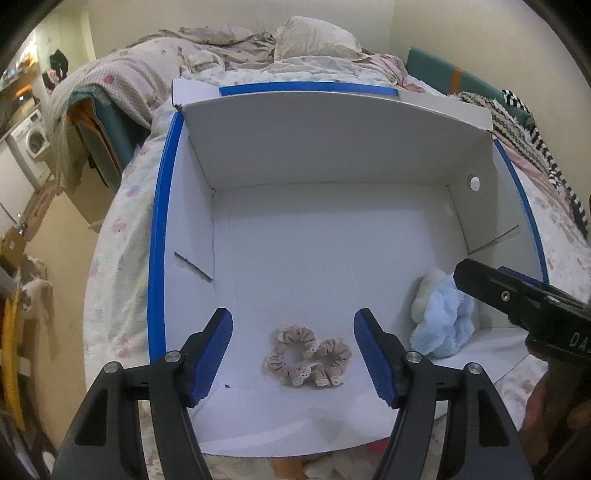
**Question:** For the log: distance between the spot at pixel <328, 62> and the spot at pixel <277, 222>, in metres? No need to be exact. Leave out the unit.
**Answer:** 0.89

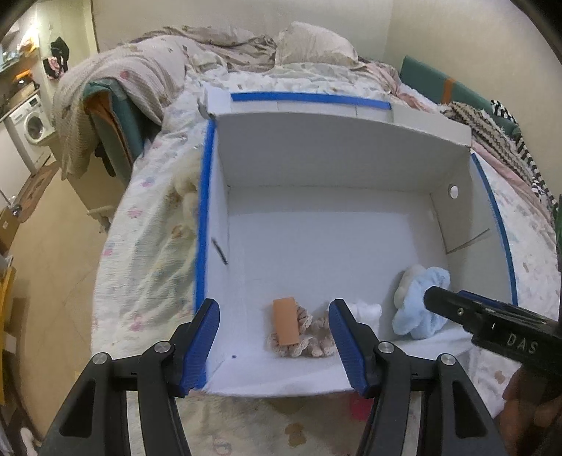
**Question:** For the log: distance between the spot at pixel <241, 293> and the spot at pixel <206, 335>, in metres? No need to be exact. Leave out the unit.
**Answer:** 0.16

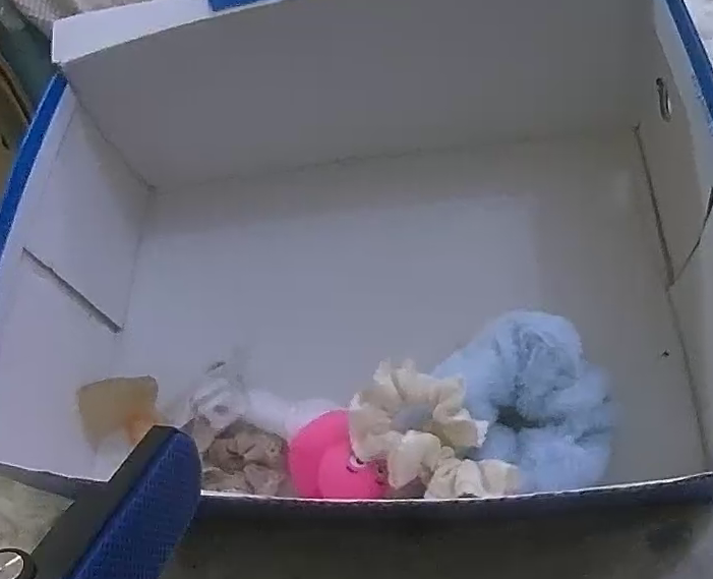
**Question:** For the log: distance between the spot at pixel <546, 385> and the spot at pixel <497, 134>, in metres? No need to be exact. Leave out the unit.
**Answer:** 0.17

